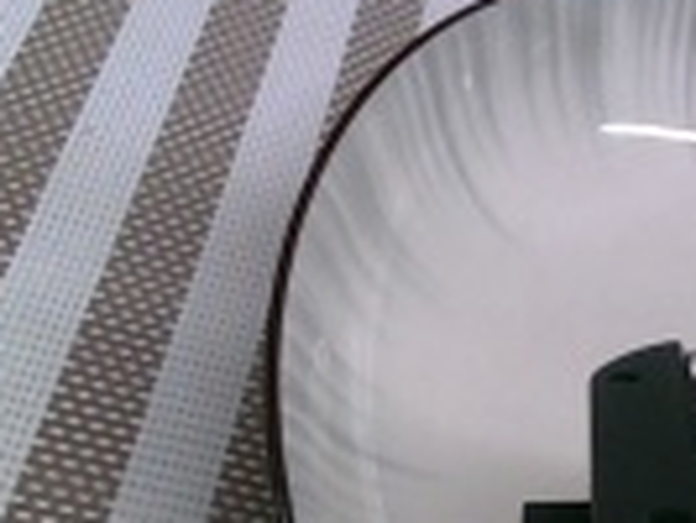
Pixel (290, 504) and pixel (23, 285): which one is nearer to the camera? pixel (290, 504)
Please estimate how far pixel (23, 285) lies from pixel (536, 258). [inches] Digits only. 3
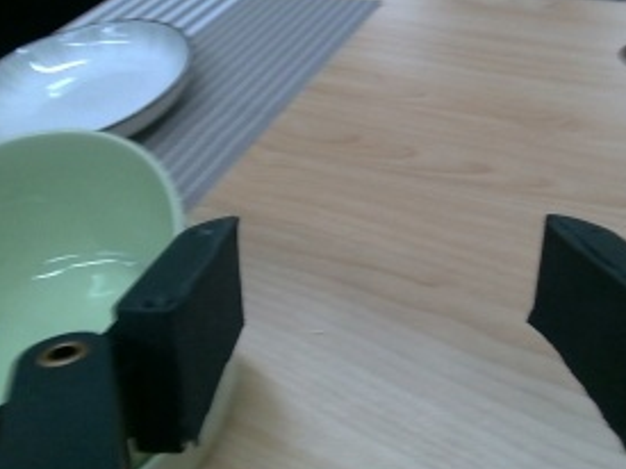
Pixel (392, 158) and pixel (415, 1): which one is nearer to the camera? pixel (392, 158)
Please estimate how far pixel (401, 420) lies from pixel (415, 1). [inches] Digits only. 15
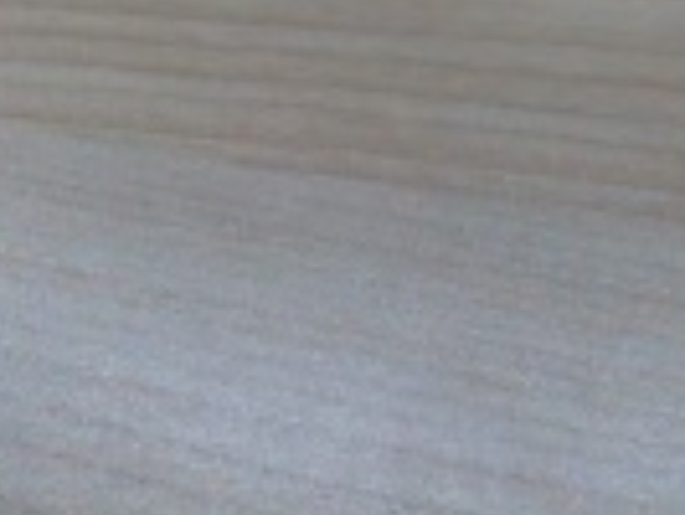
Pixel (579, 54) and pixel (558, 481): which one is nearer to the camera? pixel (558, 481)
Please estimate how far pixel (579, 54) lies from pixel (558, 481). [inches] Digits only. 2
